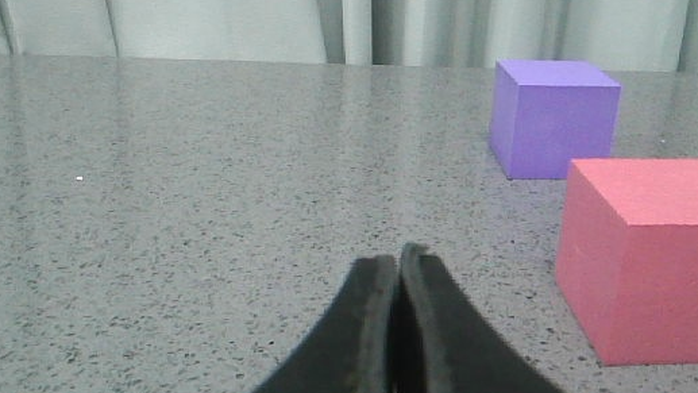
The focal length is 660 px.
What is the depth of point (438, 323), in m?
0.091
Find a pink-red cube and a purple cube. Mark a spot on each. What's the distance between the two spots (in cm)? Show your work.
Pink-red cube: at (671, 257), depth ~ 23.2 cm
Purple cube: at (554, 107), depth ~ 38.7 cm
Difference in the image plane ~ 6.1 cm
Depth difference = 38.7 - 23.2 = 15.5 cm
Total distance = sqrt(difference in the image plane**2 + depth difference**2) = sqrt(6.1**2 + 15.5**2) = 16.7 cm
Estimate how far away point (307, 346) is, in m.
0.085
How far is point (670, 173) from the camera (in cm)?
26.8
